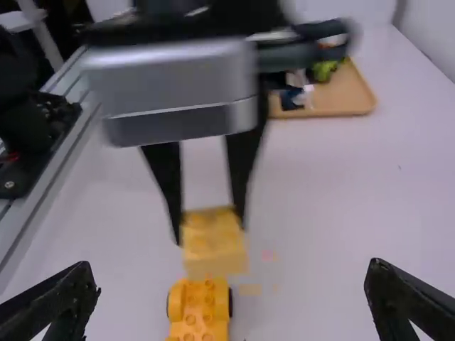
how much further forward from fingertips to the held block at 212,243
A) 8.4 cm
B) 5.1 cm
C) 13.6 cm
Answer: B)
Lateral shift needed to align the end effector with the held block at 212,243?
Answer: left: 0.9 cm
